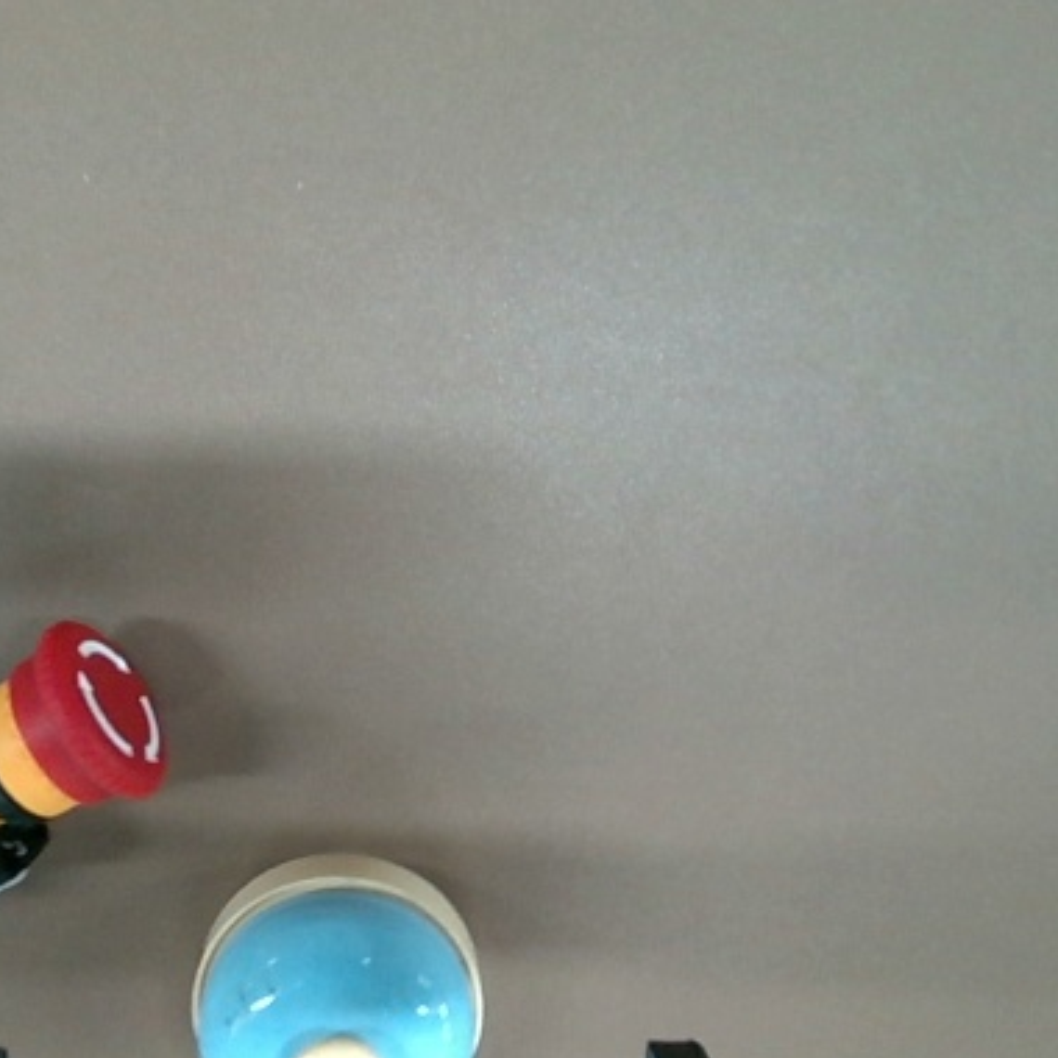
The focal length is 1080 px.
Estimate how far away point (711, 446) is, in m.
0.22
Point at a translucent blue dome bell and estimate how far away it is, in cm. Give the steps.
Pixel: (341, 967)
Endpoints: (196, 1010), (480, 1010)
Size in the image = 480 - 196 = 284 px
Actual size: about 5.9 cm
Depth = focal length * actual size / size in the image = 1080 * 5.9 / 284 = 22.4 cm
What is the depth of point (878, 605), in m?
0.23
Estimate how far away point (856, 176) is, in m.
0.21
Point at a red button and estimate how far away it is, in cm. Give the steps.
Pixel: (87, 716)
Endpoints: (28, 658), (156, 786)
Size in the image = sqrt((156 - 28)^2 + (786 - 658)^2) = 181 px
Actual size: about 3.5 cm
Depth = focal length * actual size / size in the image = 1080 * 3.5 / 181 = 20.9 cm
